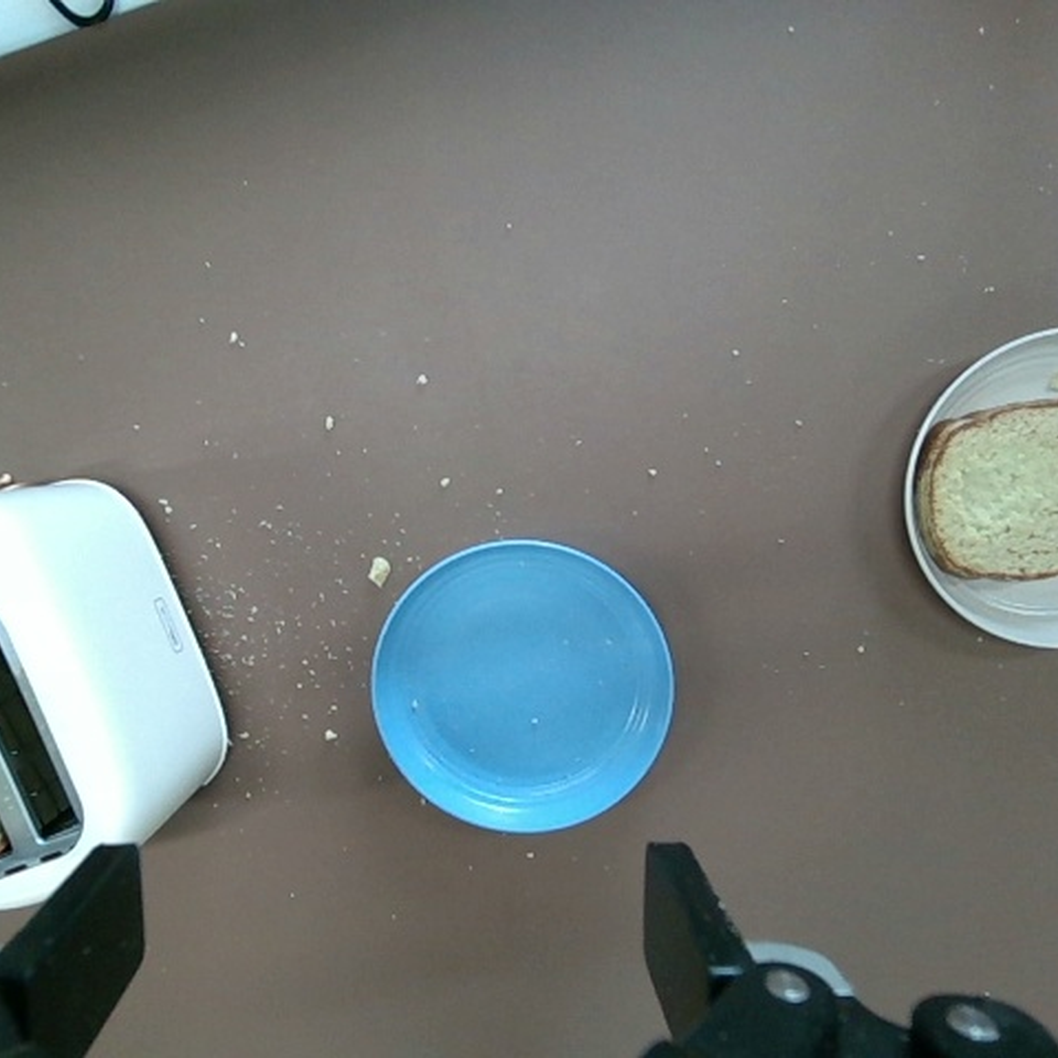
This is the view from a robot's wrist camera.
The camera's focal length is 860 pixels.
To pick up the blue plate, how wide is it across? (in cm) Just the number.
19.7
